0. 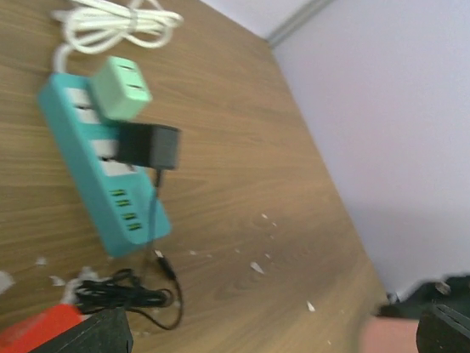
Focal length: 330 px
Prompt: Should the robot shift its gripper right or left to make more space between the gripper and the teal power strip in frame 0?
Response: Right

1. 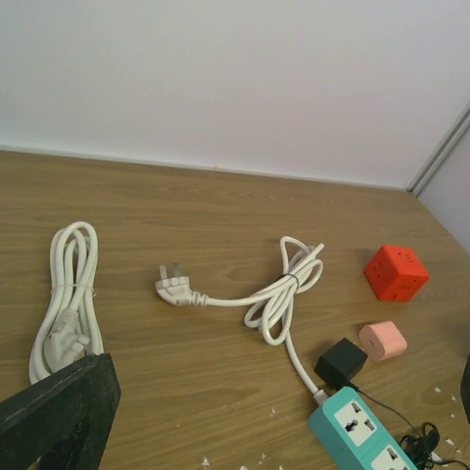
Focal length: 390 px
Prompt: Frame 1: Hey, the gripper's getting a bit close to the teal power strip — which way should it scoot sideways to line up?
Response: Right

